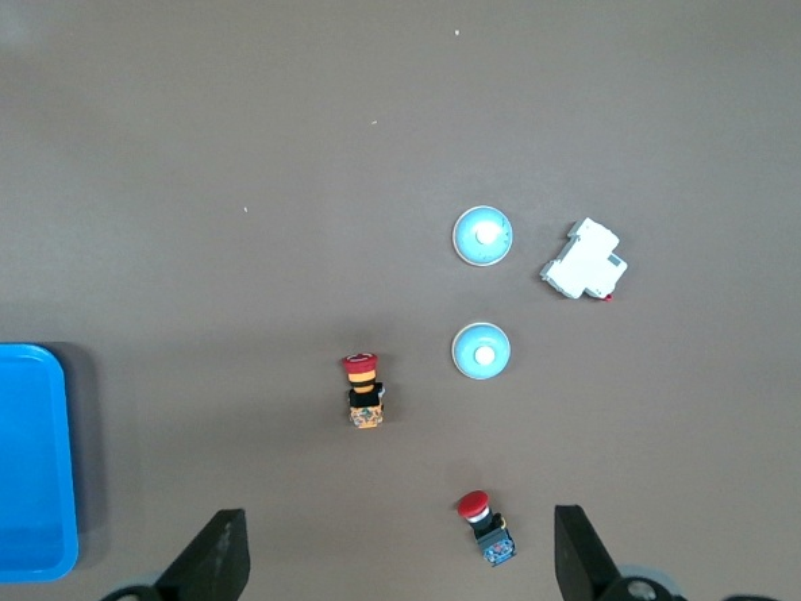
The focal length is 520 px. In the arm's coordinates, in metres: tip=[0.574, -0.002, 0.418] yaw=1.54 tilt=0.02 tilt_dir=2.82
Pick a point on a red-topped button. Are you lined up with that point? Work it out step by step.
Red-topped button: at (476, 503)
Going straight down, the gripper lands at: (419, 343)
Offset right in the image: about 0.061 m
Offset up in the image: about -0.178 m
Image right, in the arm's axes = (cos(yaw), sin(yaw)) = (cos(1.54), sin(1.54)) = (0.031, 1.000)
Image up, in the arm's axes = (-sin(yaw), cos(yaw)) = (-1.000, 0.031)
Move = offset right * image right + offset up * image up = 0.061 * (0.031, 1.000) + (-0.178) * (-1.000, 0.031) = (0.180, 0.055) m
Target = tip + move = (0.574, -0.002) + (0.180, 0.055) = (0.754, 0.053) m
Length of the move = sqrt(0.180^2 + 0.055^2) = 0.188 m
Lined up (within 0.02 m)? 0.188 >= 0.02, so no
